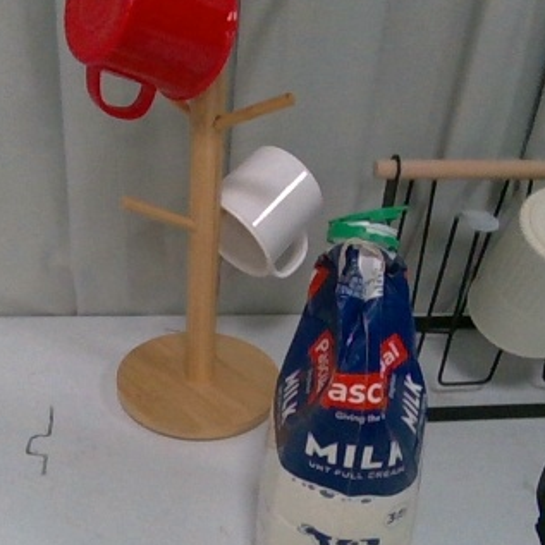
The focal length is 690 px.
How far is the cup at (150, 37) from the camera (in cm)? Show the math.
Real span ~ 9.1 cm
Edges: (65, 8), (224, 62)
Span in the image = sqrt((224 - 65)**2 + (62 - 8)**2) = 168 px
Distance from the camera = focal length * real span / span in the image = 690 * 9.1 / 168 = 37.4 cm
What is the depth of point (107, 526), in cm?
42.1
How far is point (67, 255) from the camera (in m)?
0.580
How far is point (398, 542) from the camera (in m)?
0.316
